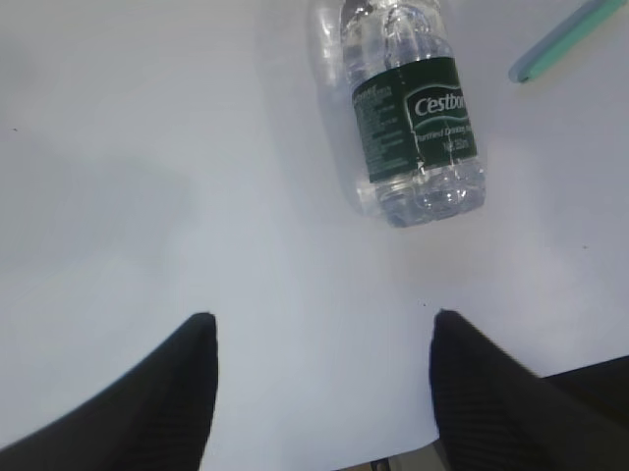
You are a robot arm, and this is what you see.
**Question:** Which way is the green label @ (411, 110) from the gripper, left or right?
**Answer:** My answer: right.

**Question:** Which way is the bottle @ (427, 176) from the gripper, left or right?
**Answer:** My answer: right.

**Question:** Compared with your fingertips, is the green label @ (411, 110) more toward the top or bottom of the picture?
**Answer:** The green label @ (411, 110) is nearer the top of the picture than the fingertips.

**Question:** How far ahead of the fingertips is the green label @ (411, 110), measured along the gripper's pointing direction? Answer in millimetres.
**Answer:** 150 mm more.

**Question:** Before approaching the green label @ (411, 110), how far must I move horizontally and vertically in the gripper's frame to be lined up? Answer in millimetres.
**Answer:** It's 46 mm to the right and 36 mm up in the gripper's frame.

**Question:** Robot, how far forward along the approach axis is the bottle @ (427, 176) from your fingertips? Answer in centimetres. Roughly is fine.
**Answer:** About 14 cm along the axis.

